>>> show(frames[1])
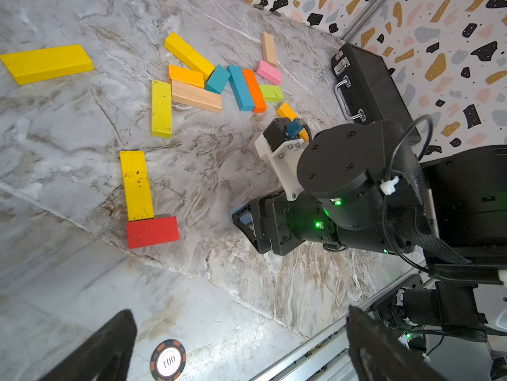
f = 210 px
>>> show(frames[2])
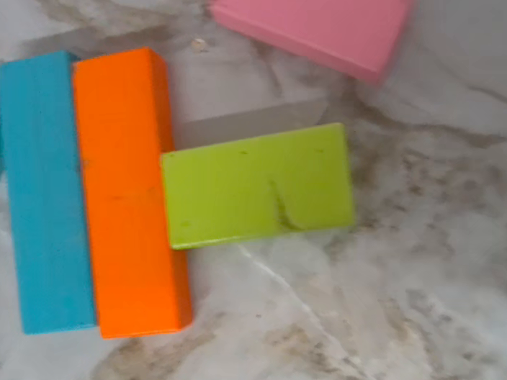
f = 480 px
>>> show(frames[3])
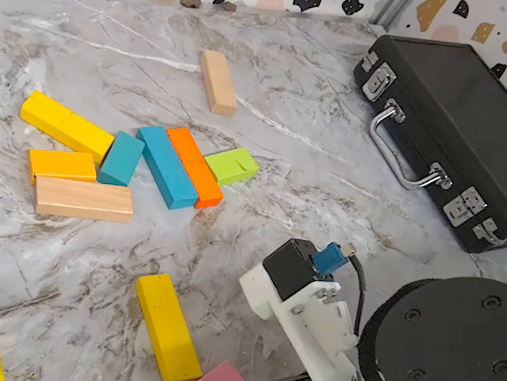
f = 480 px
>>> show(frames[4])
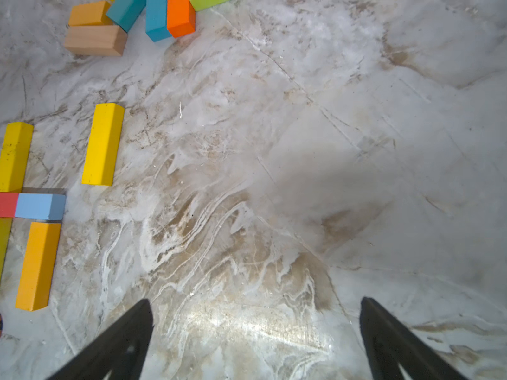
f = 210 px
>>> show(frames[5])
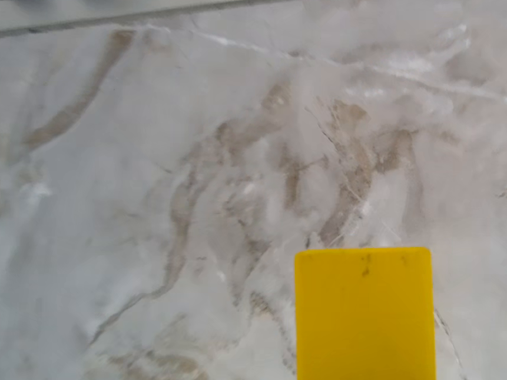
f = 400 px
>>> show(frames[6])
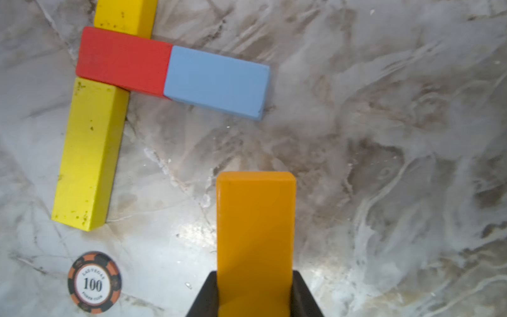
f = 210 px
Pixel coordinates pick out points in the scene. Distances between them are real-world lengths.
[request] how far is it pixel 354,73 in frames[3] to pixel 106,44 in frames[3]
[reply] The direct distance between pixel 354,73 in frames[3] and pixel 106,44 in frames[3] works out to 14.6 inches.
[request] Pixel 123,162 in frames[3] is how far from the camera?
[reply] The picture puts pixel 123,162 in frames[3] at a depth of 18.3 inches.
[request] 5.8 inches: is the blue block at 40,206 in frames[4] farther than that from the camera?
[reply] Yes.
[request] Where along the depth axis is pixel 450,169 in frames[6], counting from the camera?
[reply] The scene depth at pixel 450,169 in frames[6] is 4.9 inches.
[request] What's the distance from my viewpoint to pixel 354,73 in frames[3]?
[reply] Looking through the camera, pixel 354,73 in frames[3] is about 31.2 inches away.
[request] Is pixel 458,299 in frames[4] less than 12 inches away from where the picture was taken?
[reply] Yes.
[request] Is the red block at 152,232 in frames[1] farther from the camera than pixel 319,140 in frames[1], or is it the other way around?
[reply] Out of the red block at 152,232 in frames[1] and pixel 319,140 in frames[1], the one further from the camera is the red block at 152,232 in frames[1].
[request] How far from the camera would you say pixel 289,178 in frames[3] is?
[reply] Judging by eye, pixel 289,178 in frames[3] is 23.6 inches from the camera.
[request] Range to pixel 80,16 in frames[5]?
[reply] Measured from the camera, pixel 80,16 in frames[5] is 11.5 inches away.
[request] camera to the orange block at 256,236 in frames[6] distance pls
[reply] The range from the camera to the orange block at 256,236 in frames[6] is 3.0 inches.
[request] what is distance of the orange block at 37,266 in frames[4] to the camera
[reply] The range from the camera to the orange block at 37,266 in frames[4] is 9.7 inches.
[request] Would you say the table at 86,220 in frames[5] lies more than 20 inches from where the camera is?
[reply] No.
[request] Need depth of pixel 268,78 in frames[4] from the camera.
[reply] Judging by eye, pixel 268,78 in frames[4] is 8.4 inches from the camera.
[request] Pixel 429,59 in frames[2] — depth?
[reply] The range from the camera to pixel 429,59 in frames[2] is 6.2 inches.
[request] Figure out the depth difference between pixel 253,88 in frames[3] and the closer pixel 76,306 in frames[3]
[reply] The extra depth of pixel 253,88 in frames[3] over pixel 76,306 in frames[3] is 12.1 inches.
